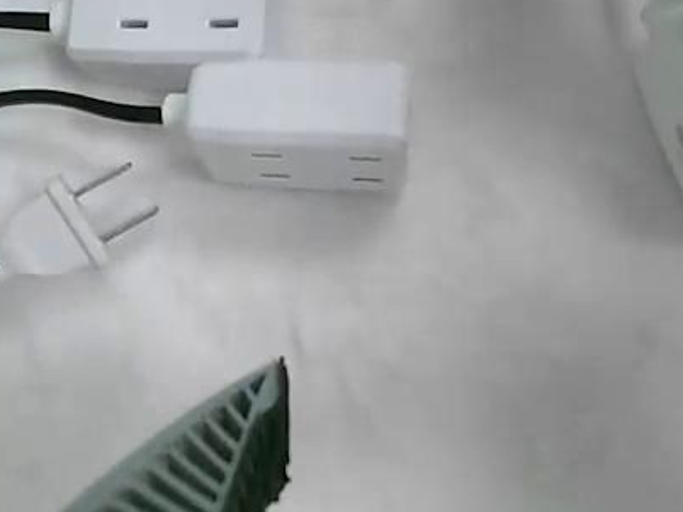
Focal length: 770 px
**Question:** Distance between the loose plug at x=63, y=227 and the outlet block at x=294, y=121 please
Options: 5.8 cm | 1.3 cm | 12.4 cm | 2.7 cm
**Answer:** 5.8 cm

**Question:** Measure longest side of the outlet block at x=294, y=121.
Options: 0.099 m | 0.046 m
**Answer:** 0.046 m

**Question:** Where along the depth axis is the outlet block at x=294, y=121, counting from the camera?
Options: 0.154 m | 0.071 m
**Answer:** 0.154 m

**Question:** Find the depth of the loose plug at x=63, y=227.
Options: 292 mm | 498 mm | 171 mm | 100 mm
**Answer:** 171 mm

